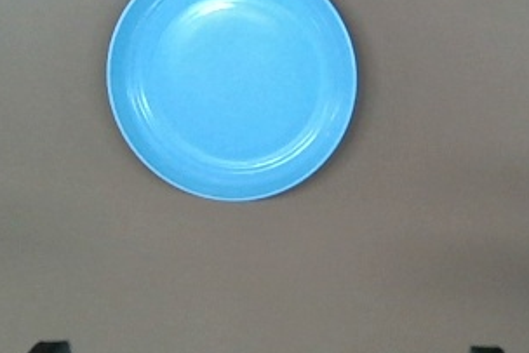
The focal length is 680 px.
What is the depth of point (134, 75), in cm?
55.1
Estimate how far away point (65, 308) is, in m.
0.595
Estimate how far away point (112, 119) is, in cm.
56.8
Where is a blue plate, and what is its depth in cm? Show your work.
Position in the image: (230, 53)
Edges: (108, 76), (355, 76)
Apparent size = 355 − 108 = 247 px
True size ≈ 19.9 cm
Distance from the camera = focal length × true size ÷ apparent size = 680 × 19.9 ÷ 247 = 54.8 cm
